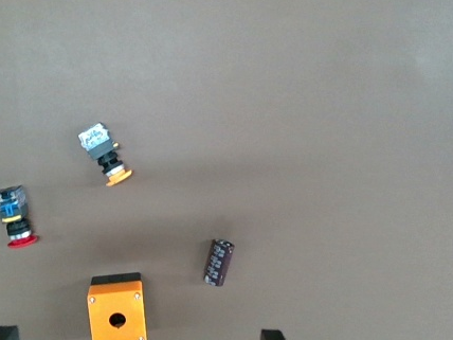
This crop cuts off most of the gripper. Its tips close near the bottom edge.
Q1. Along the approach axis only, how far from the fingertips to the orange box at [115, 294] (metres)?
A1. 0.358 metres

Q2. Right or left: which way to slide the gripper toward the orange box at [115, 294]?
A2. left

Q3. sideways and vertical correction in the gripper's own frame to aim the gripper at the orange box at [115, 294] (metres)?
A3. 0.057 metres to the left, 0.119 metres down

